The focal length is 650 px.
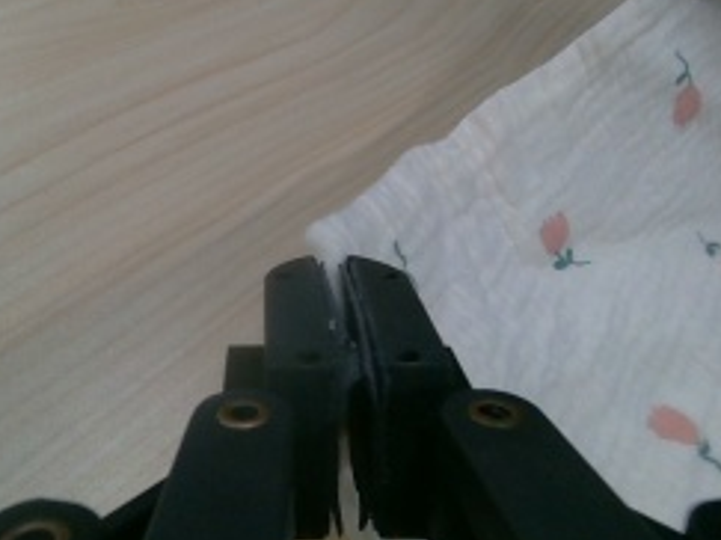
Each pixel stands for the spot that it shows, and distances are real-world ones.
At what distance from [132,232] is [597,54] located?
0.569ft

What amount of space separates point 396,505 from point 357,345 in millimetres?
23

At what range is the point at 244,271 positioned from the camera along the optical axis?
18.8 centimetres

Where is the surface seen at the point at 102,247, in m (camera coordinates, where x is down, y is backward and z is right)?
(-0.006, -0.174, -0.073)

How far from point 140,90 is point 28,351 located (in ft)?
0.357

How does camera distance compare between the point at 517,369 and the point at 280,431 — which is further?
the point at 517,369

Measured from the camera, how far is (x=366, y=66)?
27.9 centimetres

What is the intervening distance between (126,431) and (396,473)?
0.297ft

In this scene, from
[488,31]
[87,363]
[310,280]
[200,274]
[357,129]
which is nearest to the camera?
[310,280]

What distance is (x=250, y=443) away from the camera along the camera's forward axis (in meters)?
0.066

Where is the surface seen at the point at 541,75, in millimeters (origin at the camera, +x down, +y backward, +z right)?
(-65, -226, 59)

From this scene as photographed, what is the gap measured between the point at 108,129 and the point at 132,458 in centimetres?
11.1

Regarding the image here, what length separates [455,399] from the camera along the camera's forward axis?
0.249 ft

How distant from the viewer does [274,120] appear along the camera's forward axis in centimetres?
23.5

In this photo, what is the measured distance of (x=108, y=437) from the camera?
14.4 cm

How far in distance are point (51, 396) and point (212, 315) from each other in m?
0.047

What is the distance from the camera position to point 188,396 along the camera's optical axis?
6.23 inches

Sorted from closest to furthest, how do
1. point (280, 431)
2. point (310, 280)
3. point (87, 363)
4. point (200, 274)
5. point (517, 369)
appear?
point (280, 431), point (310, 280), point (87, 363), point (200, 274), point (517, 369)

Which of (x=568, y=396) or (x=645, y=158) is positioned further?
(x=645, y=158)

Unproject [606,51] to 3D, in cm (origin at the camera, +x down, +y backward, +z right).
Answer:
(-7.8, -24.3, 8.6)

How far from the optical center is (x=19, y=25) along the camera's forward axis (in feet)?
0.708

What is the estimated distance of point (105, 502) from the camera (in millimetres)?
136

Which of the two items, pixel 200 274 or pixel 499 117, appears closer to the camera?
pixel 200 274
